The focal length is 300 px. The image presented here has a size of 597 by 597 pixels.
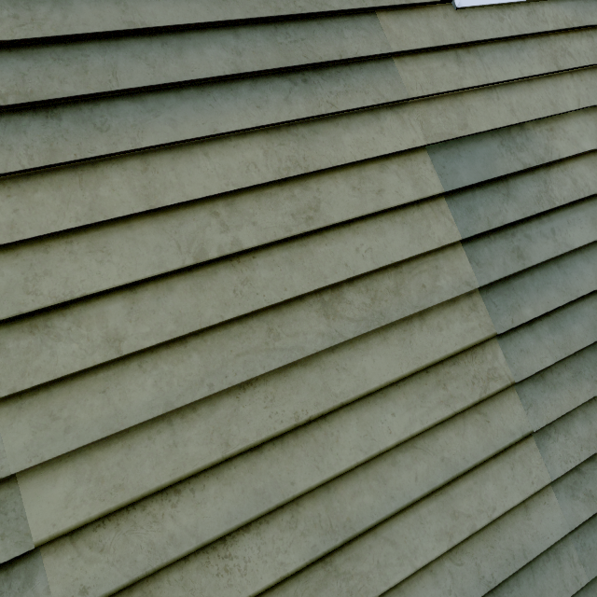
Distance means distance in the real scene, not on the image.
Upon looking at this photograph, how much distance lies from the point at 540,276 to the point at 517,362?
48cm

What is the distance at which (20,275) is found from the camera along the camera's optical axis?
1.05 metres

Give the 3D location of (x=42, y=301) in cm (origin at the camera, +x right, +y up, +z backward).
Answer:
(-90, -1, -105)

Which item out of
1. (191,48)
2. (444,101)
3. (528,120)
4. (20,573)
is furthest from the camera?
(528,120)

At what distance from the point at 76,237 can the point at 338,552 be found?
159cm

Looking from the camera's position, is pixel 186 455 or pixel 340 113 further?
pixel 340 113

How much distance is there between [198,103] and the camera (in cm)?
126

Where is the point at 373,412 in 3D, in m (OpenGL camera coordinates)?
(0.32, -0.49, -1.29)

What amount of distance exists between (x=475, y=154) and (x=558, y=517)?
6.04 feet

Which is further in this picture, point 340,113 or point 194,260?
point 340,113

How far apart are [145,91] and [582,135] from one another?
7.73 feet

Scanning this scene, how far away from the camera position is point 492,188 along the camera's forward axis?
1.57 meters

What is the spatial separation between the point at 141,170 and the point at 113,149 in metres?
0.12

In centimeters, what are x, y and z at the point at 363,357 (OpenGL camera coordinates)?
(28, -26, -131)

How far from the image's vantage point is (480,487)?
1365mm

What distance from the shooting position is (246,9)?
135cm

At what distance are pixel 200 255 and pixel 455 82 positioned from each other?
5.26 feet

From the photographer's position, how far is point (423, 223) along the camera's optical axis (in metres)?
1.45

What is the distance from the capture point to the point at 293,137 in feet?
4.41

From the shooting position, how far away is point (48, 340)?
41.3 inches

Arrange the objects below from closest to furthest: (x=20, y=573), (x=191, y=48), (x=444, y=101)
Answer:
(x=20, y=573) < (x=191, y=48) < (x=444, y=101)

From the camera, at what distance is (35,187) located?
1.09 meters

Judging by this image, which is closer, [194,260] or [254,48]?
[194,260]
